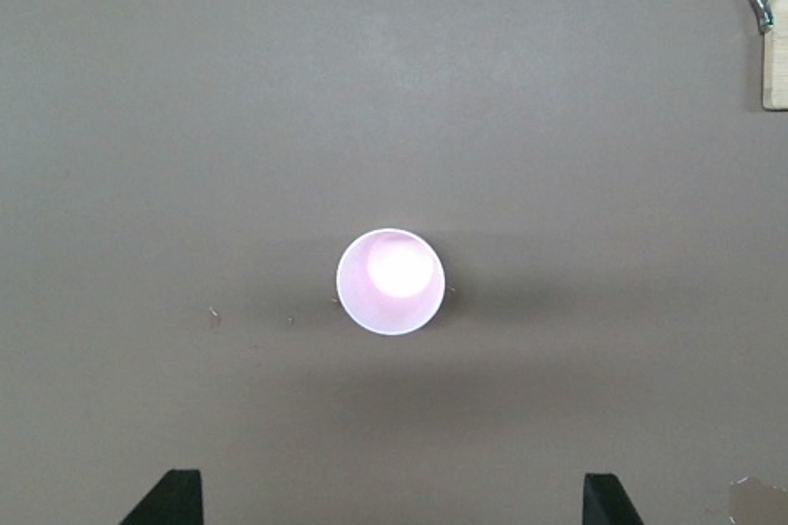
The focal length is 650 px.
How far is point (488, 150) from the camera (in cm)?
52.3
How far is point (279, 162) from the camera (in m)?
0.526
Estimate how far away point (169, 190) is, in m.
0.531
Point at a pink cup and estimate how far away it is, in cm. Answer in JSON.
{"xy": [389, 279], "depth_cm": 52.8}
